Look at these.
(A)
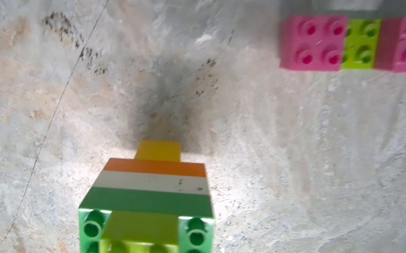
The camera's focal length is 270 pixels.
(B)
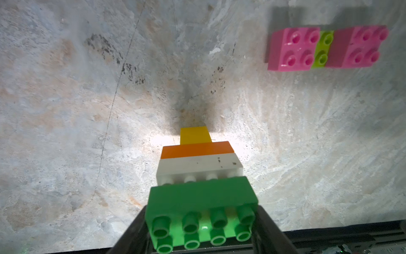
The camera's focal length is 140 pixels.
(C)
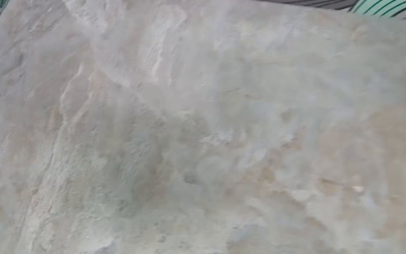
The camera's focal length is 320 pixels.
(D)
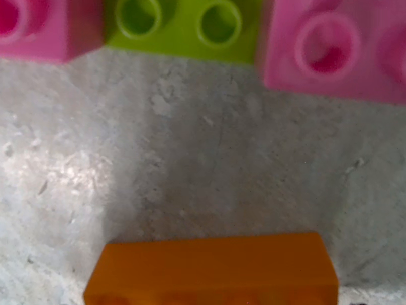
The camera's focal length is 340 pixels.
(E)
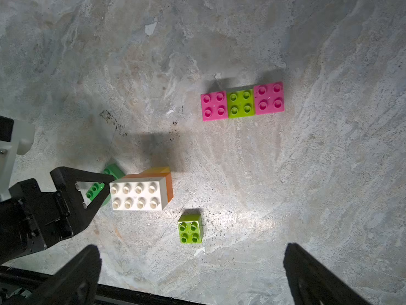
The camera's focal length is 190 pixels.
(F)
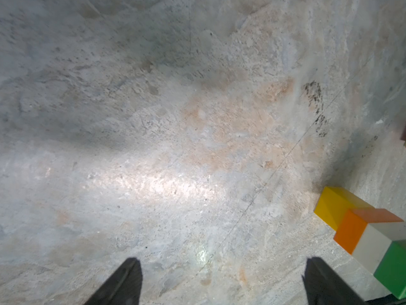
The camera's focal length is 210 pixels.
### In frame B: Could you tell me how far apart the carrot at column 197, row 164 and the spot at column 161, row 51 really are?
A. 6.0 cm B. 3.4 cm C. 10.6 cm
C.

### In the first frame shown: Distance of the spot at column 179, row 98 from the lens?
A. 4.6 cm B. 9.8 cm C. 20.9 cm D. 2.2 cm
C.

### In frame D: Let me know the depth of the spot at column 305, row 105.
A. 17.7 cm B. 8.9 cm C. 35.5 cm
B.

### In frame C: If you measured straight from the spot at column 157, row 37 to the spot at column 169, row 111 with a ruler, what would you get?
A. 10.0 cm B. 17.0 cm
A.

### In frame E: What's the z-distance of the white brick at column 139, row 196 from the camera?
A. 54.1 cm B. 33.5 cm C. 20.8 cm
C.

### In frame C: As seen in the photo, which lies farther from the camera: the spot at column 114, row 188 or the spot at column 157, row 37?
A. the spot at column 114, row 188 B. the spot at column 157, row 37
B.

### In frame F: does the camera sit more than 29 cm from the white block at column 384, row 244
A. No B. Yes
A.

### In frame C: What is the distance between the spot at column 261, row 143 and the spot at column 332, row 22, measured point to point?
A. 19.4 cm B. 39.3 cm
A.

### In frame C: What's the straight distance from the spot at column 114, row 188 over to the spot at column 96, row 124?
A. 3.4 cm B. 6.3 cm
B.

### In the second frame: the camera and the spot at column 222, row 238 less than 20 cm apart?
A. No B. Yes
B.

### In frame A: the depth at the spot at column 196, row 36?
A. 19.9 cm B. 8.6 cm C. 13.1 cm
A.

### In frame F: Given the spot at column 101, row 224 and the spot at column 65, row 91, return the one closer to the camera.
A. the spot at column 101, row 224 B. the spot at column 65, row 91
B.

